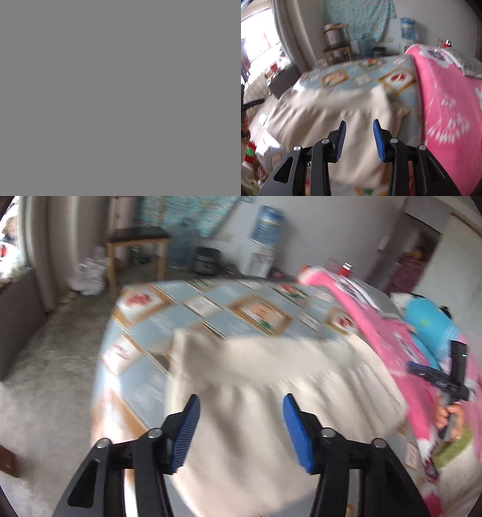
### Tell me how far into the scene the spot at pixel <426, 68> sits, measured from the camera.
About 0.33 meters

### For this image, is the camera closer to the spot at pixel <306, 39> or not, when compared with the spot at pixel <316, 45>?
Yes

### Distance of the spot at pixel <398, 132> from the lens?
About 0.19 meters

### From this vantage point, how far off is the spot at pixel <290, 79>?
About 1.23 meters

